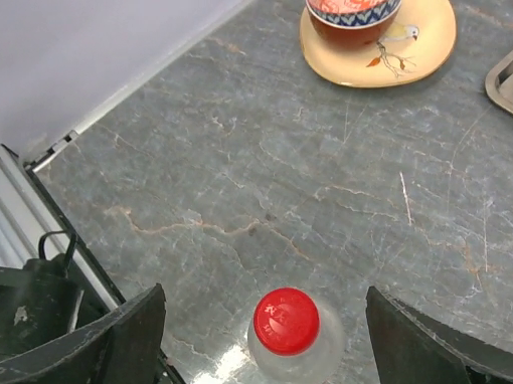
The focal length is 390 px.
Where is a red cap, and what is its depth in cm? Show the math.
Position in the image: (287, 317)
Endpoints: (268, 293), (305, 349)
Span in pixels = √((305 - 268)² + (349 - 293)²) = 67 px
Actual span ≈ 3.1 cm
Depth = focal length · actual span / span in pixels = 390 · 3.1 / 67 = 18.0 cm
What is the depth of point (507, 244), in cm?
40.8
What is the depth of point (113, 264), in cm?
46.1
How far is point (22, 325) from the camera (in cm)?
29.9
